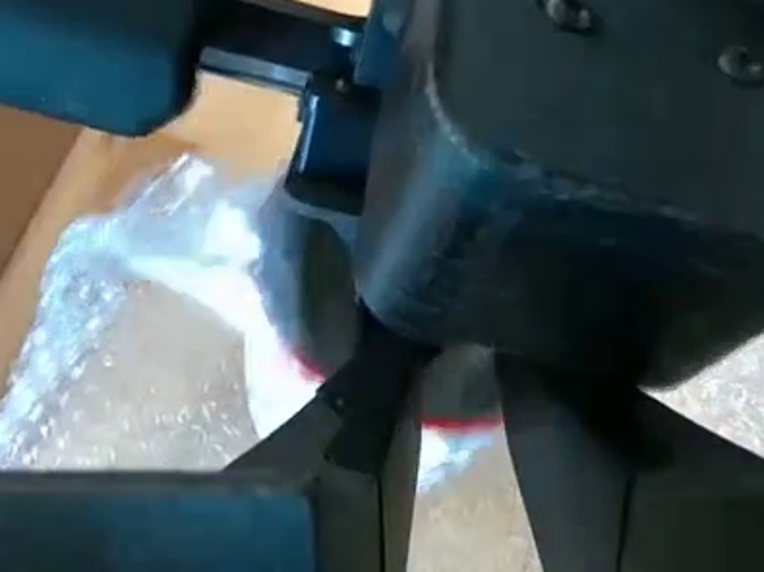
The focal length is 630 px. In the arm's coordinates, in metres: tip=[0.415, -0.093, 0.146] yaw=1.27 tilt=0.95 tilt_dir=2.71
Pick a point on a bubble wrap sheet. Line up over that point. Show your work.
Bubble wrap sheet: pixel (155, 377)
Spot straight below the gripper: (366, 492)
Offset right in the image: about -0.078 m
Offset up in the image: about 0.036 m
Image right, in the arm's axes = (cos(yaw), sin(yaw)) = (cos(1.27), sin(1.27)) = (0.296, 0.955)
Image up, in the arm's axes = (-sin(yaw), cos(yaw)) = (-0.955, 0.296)
Move = offset right * image right + offset up * image up = -0.078 * (0.296, 0.955) + 0.036 * (-0.955, 0.296) = (-0.057, -0.064) m
New position = tip + move = (0.415, -0.093) + (-0.057, -0.064) = (0.358, -0.157) m
Length of the move = sqrt((-0.057)^2 + (-0.064)^2) = 0.086 m
Lined up before the move (within 0.02 m)? 0.086 >= 0.02, so no
